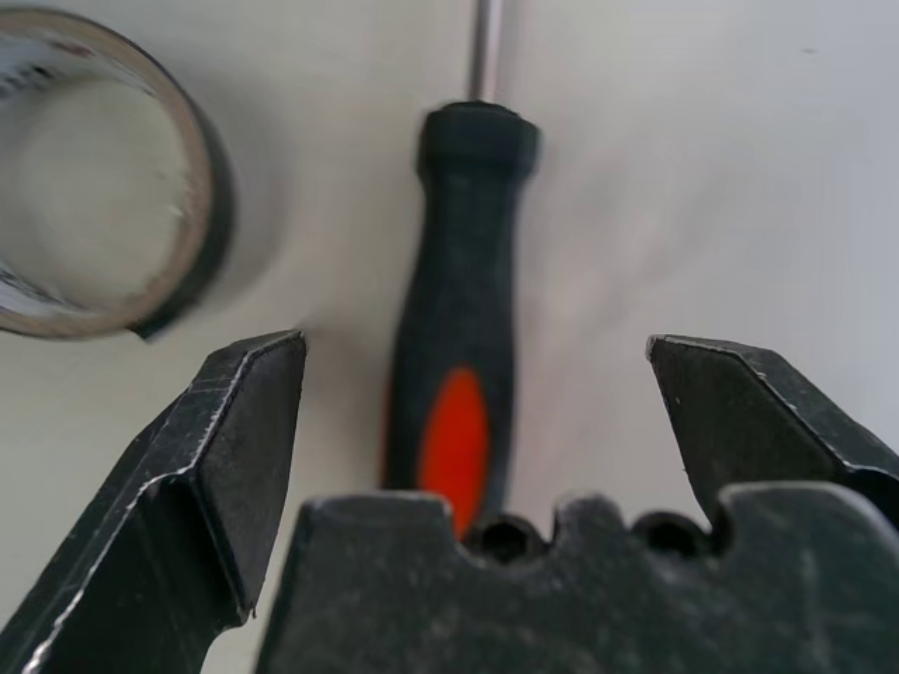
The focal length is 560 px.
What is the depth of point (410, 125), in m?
0.11
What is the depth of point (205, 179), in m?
0.10
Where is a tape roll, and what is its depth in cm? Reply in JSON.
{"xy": [84, 181], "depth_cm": 10.5}
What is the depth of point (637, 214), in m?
0.12
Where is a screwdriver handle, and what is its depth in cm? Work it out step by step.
Location: (455, 364)
Edges: (402, 312), (513, 322)
Span in pixels = √((513 − 402)² + (322 − 312)²) = 111 px
Actual span ≈ 2.2 cm
Distance from the camera = focal length × actual span ÷ span in pixels = 560 × 2.2 ÷ 111 = 11.1 cm
